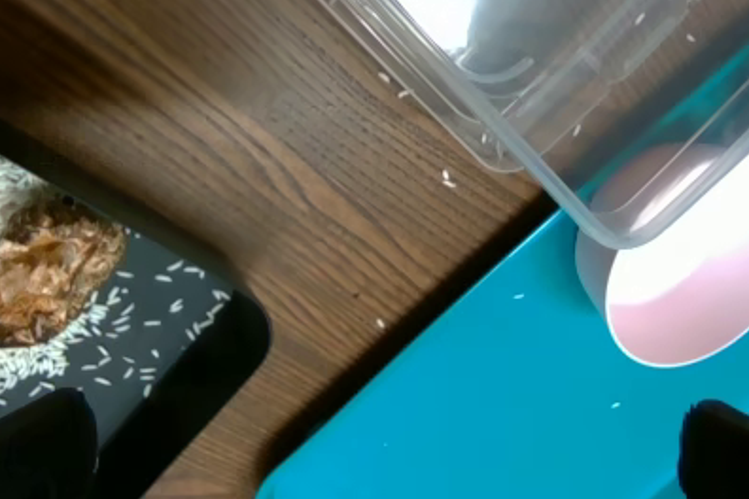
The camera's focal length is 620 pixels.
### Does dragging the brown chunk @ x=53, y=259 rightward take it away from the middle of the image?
no

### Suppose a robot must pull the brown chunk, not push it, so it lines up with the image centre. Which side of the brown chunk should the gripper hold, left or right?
right

